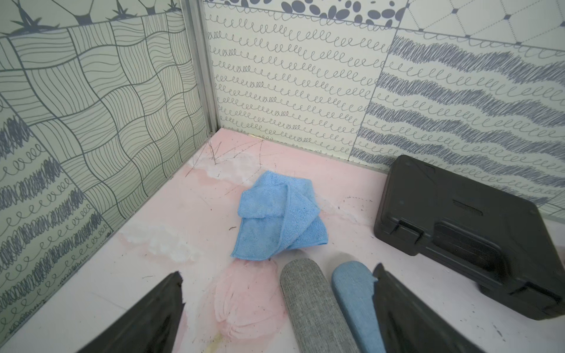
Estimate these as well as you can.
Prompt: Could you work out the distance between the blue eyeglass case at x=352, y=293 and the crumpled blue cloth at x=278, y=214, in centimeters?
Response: 15.2 centimetres.

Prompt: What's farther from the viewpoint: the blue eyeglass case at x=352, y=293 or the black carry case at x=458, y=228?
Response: The black carry case.

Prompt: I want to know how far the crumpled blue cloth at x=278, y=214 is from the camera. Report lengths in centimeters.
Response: 34.4 centimetres.

